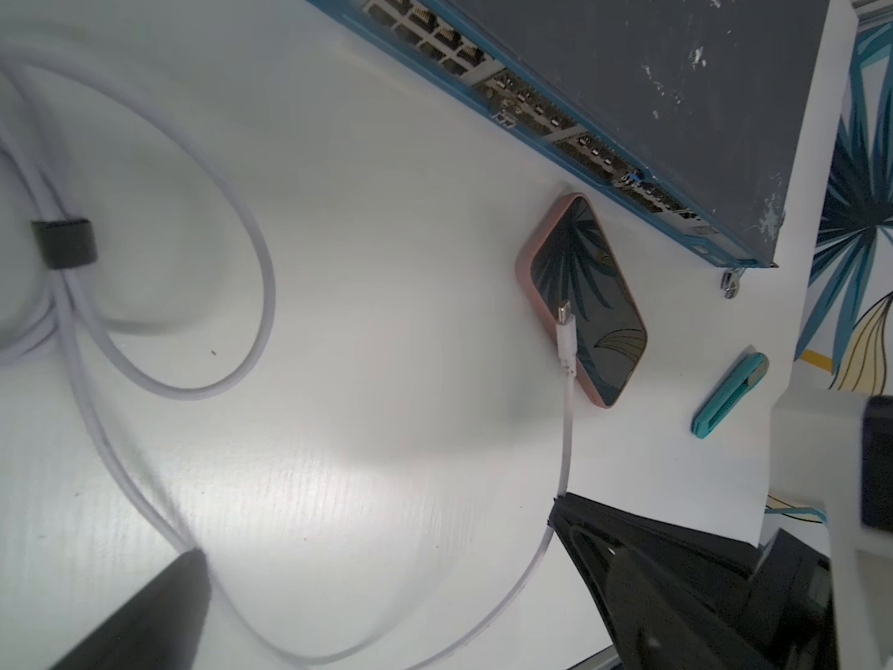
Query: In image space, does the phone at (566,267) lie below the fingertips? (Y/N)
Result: N
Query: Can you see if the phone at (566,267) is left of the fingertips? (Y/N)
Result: N
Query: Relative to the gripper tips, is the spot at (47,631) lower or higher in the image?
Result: lower
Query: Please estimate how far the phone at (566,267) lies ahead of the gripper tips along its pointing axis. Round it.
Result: 20 cm
